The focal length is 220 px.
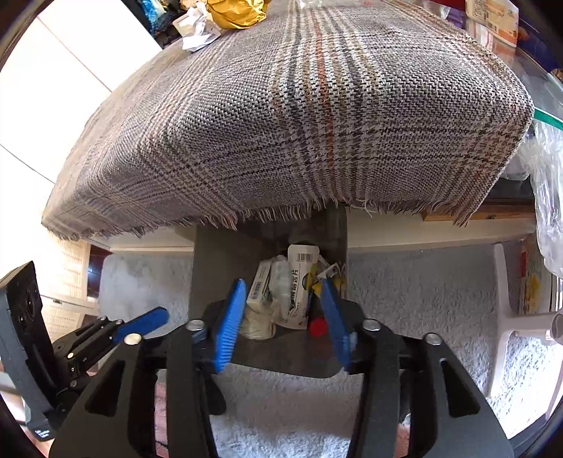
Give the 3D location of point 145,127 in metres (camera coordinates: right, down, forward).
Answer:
(-0.114, -0.087, 0.140)

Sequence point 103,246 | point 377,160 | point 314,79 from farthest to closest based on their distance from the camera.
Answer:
point 103,246
point 377,160
point 314,79

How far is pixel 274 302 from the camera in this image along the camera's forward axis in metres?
0.384

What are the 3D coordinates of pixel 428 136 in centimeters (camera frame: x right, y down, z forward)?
(8.8, -5.7, 9.8)

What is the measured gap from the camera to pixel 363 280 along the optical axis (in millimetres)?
401

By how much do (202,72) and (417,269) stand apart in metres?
0.465

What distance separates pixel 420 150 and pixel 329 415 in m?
0.486

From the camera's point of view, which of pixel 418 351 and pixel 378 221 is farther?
pixel 378 221

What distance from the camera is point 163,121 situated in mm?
128

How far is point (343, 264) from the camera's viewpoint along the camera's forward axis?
0.209 metres

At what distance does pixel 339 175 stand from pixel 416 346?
12.9 centimetres

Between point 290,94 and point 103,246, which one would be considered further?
point 103,246

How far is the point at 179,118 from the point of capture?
0.119 metres

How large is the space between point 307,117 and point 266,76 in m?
0.038

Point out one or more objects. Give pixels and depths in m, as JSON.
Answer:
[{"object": "plaid-covered worktop", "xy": [299, 115], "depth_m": 0.102}]

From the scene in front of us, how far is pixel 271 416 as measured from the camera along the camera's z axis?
0.355 metres

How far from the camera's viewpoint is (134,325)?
0.475 ft

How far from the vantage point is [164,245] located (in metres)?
0.564
